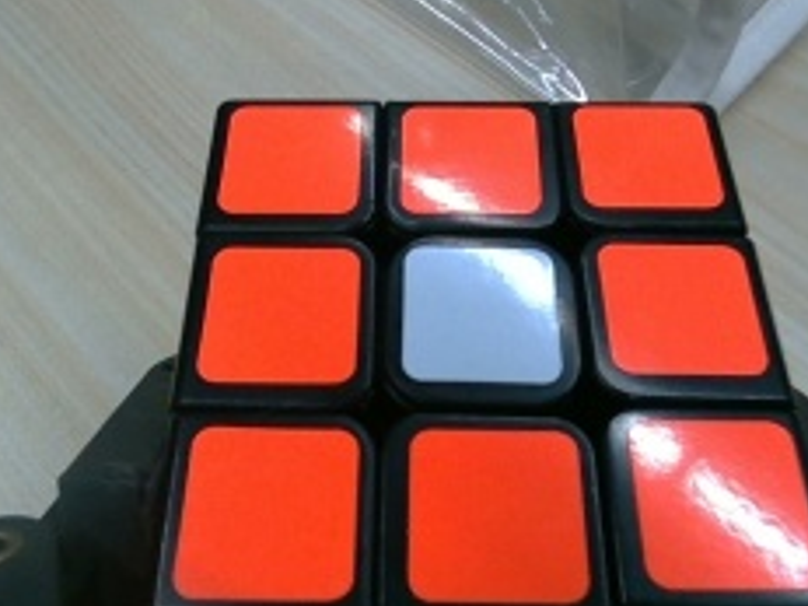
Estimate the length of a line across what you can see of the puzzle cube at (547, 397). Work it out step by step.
Real size ≈ 5.2 cm
Endpoints: (176, 397), (788, 397)
Apparent size = 788 - 176 = 612 px
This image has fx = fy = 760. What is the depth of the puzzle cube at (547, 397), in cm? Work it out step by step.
Distance = focal length * real size / apparent size = 760 * 5.2 / 612 = 6.5 cm
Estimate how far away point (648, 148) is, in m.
0.080
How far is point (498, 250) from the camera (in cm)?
7.4
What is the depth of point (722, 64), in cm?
15.3
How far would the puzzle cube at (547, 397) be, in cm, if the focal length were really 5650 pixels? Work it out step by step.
Distance = focal length * real size / apparent size = 5650 * 5.2 / 612 = 48.0 cm
